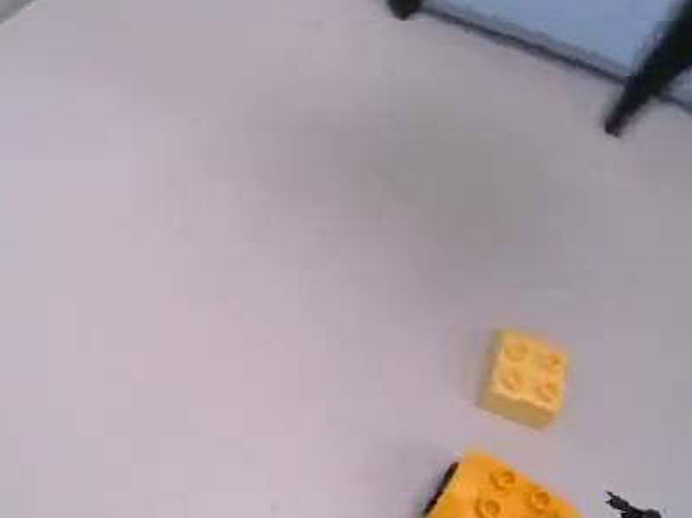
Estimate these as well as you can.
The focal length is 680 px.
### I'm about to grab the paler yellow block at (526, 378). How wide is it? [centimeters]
About 3.5 centimeters across.

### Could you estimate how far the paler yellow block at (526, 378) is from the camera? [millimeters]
The camera is 314 millimeters from the paler yellow block at (526, 378).

